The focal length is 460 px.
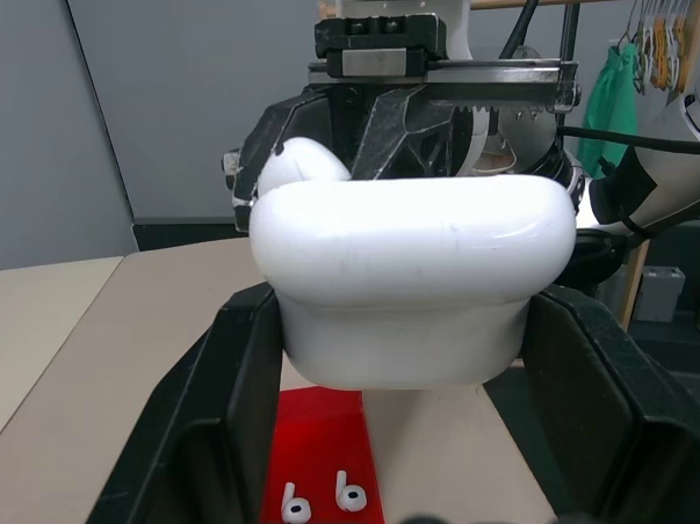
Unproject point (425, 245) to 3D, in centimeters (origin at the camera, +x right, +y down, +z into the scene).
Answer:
(1.1, -0.3, 6.9)

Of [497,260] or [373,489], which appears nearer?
[497,260]

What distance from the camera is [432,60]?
0.13m

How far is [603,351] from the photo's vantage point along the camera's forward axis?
66 millimetres

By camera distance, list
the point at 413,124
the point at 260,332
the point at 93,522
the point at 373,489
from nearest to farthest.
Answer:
the point at 93,522
the point at 260,332
the point at 413,124
the point at 373,489

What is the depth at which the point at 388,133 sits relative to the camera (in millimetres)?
106

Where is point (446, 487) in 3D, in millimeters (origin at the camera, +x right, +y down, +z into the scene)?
(59, 139, 277)

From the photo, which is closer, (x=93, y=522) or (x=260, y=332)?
(x=93, y=522)

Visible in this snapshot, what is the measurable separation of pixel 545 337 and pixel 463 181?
0.03 meters

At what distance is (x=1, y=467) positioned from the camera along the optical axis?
13.19 inches

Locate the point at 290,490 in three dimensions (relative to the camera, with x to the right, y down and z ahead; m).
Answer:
(-0.036, 0.139, 0.274)

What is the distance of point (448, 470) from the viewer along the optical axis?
0.944 ft

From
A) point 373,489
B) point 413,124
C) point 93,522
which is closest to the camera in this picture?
point 93,522

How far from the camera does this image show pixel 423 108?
0.12 metres

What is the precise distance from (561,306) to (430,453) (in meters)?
0.25

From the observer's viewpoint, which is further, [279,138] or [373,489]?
[373,489]

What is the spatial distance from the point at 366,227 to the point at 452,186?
16 mm

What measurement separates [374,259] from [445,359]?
1.24 inches

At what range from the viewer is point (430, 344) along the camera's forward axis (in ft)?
0.28

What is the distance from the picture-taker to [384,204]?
7.1 cm

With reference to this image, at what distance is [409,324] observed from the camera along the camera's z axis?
8.5cm

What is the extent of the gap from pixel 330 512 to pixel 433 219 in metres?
0.25
